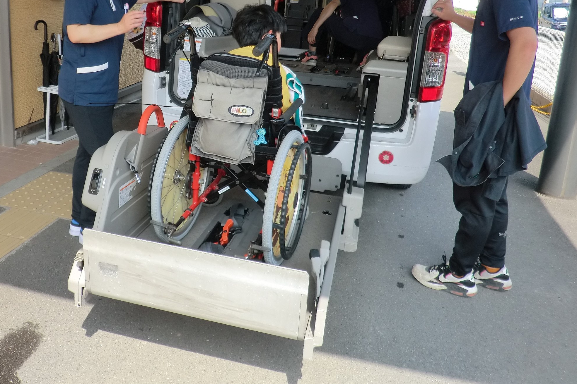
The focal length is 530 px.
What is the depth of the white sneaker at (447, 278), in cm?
253.1
